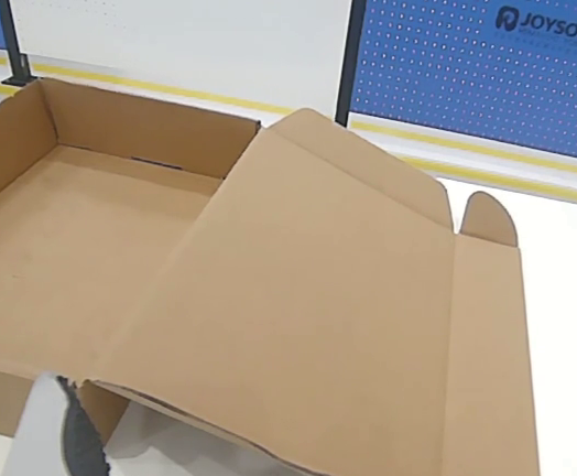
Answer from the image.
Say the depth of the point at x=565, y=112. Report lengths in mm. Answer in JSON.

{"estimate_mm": 2351}

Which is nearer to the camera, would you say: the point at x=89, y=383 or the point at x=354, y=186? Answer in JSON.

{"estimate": "point at x=89, y=383"}

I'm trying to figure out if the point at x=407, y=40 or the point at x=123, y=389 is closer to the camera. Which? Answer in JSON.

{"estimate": "point at x=123, y=389"}

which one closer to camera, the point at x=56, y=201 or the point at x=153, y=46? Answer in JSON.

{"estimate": "point at x=56, y=201"}

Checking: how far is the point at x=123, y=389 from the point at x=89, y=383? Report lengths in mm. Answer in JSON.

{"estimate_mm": 22}

